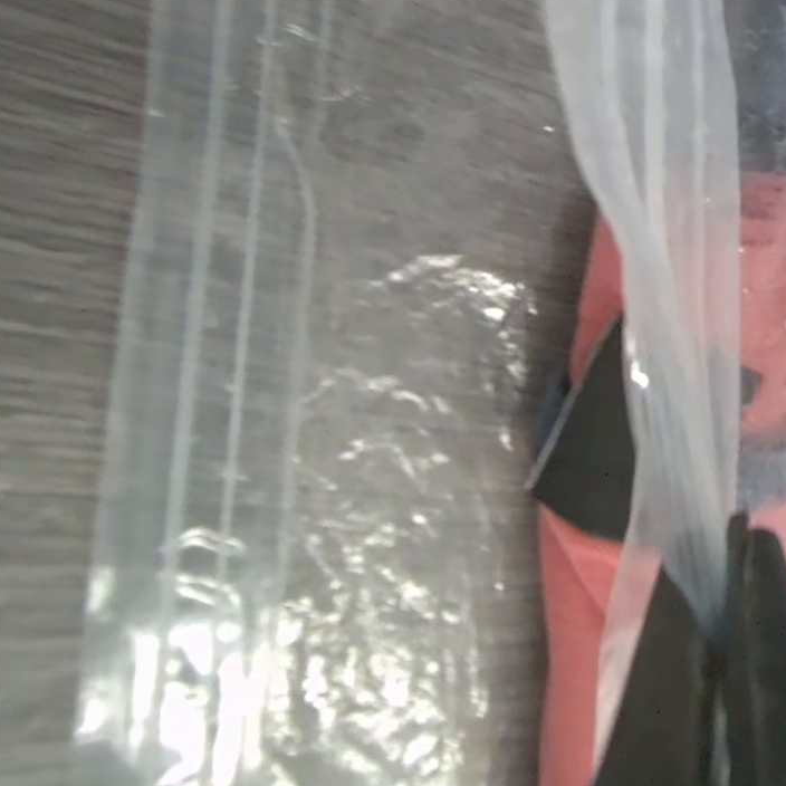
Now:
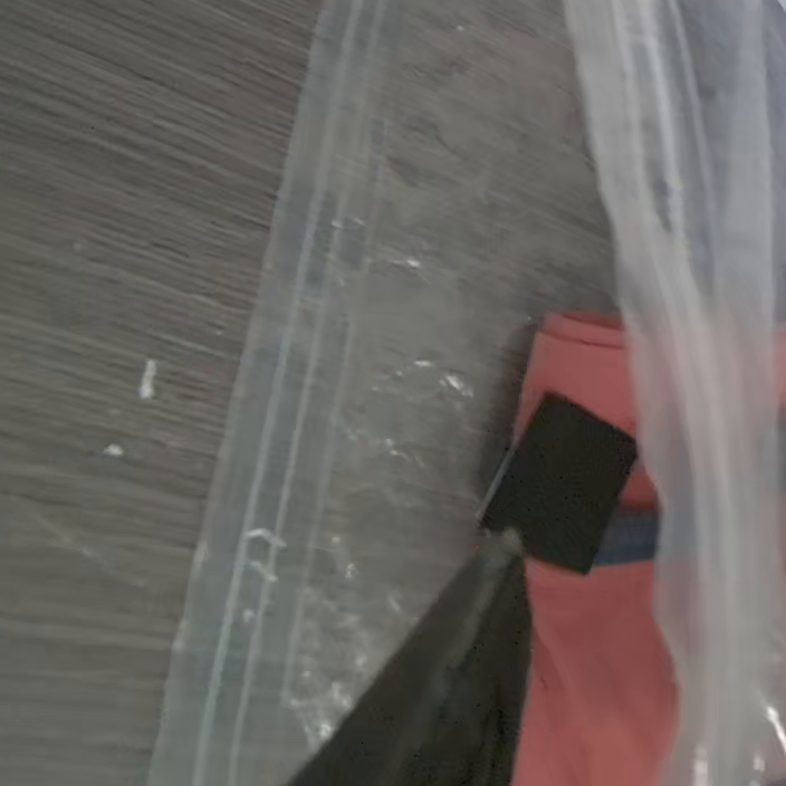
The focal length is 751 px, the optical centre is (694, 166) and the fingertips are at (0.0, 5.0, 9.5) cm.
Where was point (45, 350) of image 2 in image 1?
out of view
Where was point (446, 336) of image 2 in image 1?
[465, 210]
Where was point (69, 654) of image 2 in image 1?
out of view
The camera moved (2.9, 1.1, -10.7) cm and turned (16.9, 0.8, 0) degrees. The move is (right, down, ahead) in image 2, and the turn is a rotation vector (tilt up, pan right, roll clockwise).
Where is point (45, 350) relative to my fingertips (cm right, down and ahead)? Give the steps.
In image 1: out of view, so can't triangulate
Depth by eye ≈ 20.1 cm
Right of the camera ≈ -17.5 cm
Down from the camera ≈ 4.6 cm
Offset = (right, down, depth) - fingertips = (-17.5, 4.6, 20.1) - (0.0, 5.0, 9.5) = (-17.5, -0.4, 10.6) cm
Is that point where the fingertips would close? no
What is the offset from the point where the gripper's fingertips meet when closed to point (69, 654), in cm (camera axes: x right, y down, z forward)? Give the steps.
In image 1: out of view, so can't triangulate
Depth by eye ≈ 18.7 cm
Right of the camera ≈ -15.7 cm
Down from the camera ≈ 11.5 cm
Offset = (right, down, depth) - fingertips = (-15.7, 11.5, 18.7) - (0.0, 5.0, 9.5) = (-15.7, 6.5, 9.2) cm
Is that point where the fingertips would close? no
